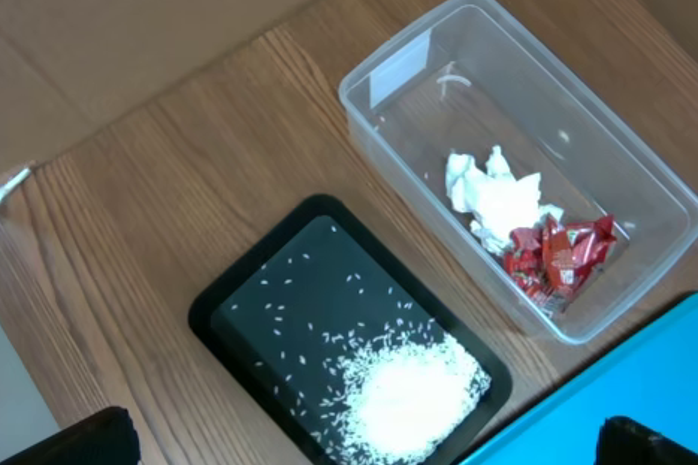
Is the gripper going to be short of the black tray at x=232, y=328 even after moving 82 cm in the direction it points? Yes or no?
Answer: no
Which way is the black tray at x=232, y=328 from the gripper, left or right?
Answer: left
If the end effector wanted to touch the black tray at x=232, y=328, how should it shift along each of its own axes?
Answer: left 13.6 cm, then down 20.0 cm, then forward 33.6 cm
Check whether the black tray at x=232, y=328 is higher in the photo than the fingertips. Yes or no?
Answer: yes
